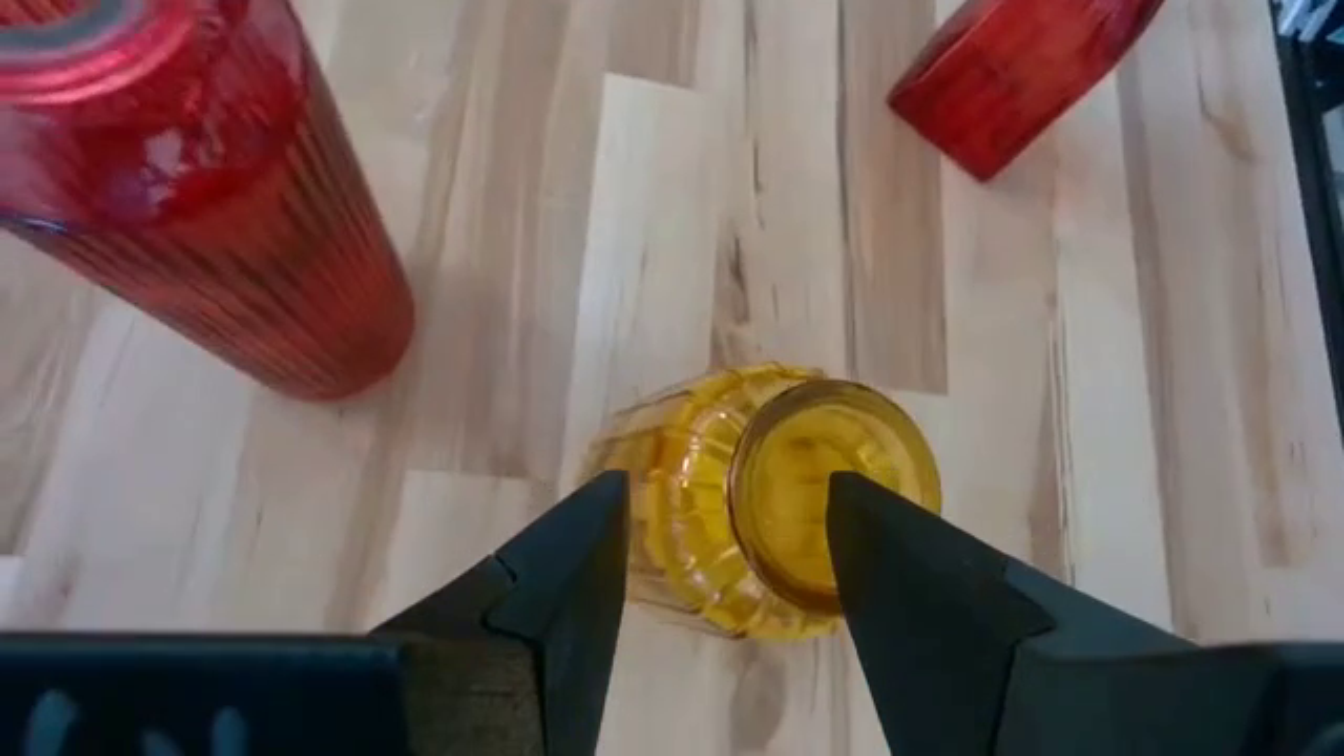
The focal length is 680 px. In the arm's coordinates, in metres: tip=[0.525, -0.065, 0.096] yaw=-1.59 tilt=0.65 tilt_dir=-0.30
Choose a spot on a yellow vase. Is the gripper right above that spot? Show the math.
Yellow vase: at (729, 448)
Where the gripper would land: (739, 501)
Error right in the image ≈ -0.001 m
Error up in the image ≈ 0.009 m
Image right, in the arm's axes = (cos(yaw), sin(yaw)) = (cos(-1.59), sin(-1.59)) = (-0.019, -1.000)
Image up, in the arm's axes = (-sin(yaw), cos(yaw)) = (1.000, -0.019)
Move = error right × image right + error up × image up = -0.001 × (-0.019, -1.000) + 0.009 × (1.000, -0.019) = (0.009, 0.001) m
Goal = tip + move = (0.525, -0.065) + (0.009, 0.001) = (0.534, -0.064) m
Distance to move = √(0.009² + 0.001²) = 0.009 m
Lined up (within 0.02 m)? 0.009 < 0.02, so yes
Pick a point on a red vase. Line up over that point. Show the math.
Red vase: at (183, 187)
Where the gripper would land: (739, 501)
Error right in the image ≈ -0.079 m
Error up in the image ≈ 0.037 m
Image right, in the arm's axes = (cos(yaw), sin(yaw)) = (cos(-1.59), sin(-1.59)) = (-0.019, -1.000)
Image up, in the arm's axes = (-sin(yaw), cos(yaw)) = (1.000, -0.019)
Move = error right × image right + error up × image up = -0.079 × (-0.019, -1.000) + 0.037 × (1.000, -0.019) = (0.039, 0.078) m
Goal = tip + move = (0.525, -0.065) + (0.039, 0.078) = (0.564, 0.013) m
Distance to move = √(0.039² + 0.078²) = 0.087 m
Lined up before the move (within 0.02 m)? 0.087 ≥ 0.02, so no
